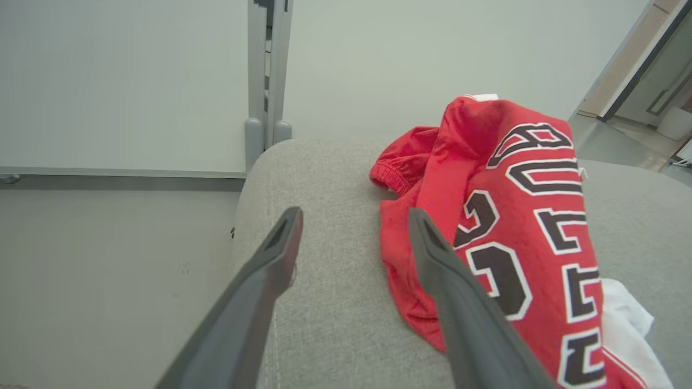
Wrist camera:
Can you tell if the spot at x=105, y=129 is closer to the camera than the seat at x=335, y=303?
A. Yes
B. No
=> B
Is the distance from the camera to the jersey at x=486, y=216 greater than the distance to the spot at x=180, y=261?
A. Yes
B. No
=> B
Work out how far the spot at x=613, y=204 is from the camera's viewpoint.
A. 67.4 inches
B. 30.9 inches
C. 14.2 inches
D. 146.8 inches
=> C
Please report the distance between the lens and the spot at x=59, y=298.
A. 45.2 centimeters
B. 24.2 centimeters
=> A
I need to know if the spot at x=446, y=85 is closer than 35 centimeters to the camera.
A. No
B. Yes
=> A
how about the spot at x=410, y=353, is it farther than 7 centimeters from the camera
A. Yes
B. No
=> A
